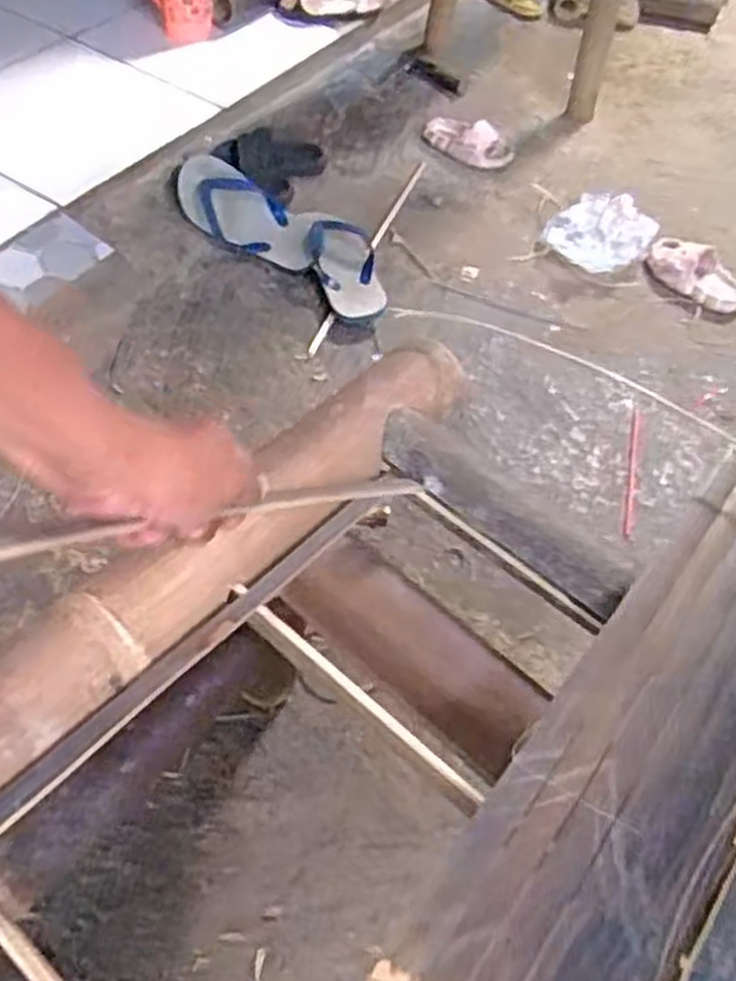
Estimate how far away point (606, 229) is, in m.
1.435
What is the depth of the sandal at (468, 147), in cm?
160.9
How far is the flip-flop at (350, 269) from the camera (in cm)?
136.2
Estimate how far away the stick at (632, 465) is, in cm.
115.7
